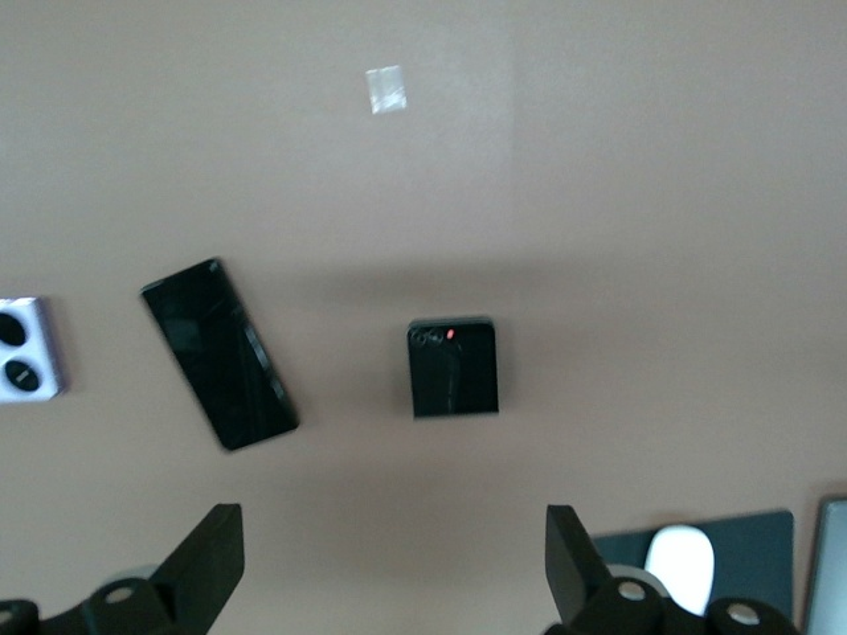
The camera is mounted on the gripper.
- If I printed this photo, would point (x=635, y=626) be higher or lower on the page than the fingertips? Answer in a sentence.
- In the photo, point (x=635, y=626) appears lower than the fingertips.
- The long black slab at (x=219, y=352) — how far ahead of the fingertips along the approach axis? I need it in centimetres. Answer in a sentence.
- Measured along the approach axis, the fingertips are short of the long black slab at (x=219, y=352) by 25.7 centimetres.
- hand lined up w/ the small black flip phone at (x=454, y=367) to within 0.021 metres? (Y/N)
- N
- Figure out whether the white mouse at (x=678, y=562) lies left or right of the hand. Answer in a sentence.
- Relative to the gripper, the white mouse at (x=678, y=562) is on the right.
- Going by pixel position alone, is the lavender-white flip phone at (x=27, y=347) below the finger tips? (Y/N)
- N.
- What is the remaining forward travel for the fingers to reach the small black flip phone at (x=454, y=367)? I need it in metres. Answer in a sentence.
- To be level with the small black flip phone at (x=454, y=367), the gripper must still advance 0.253 metres.
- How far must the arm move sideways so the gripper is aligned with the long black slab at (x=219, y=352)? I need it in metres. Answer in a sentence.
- The TCP must translate sideways to align with the long black slab at (x=219, y=352), by 0.161 metres to the left.
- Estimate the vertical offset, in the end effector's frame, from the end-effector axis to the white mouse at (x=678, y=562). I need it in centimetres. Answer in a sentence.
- For the arm to point straight at the white mouse at (x=678, y=562), its up/down shift in the end effector's frame is 18.3 centimetres down.
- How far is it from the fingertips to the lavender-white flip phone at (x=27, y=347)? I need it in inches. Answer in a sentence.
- The distance separating the lavender-white flip phone at (x=27, y=347) from the fingertips is 15.9 inches.
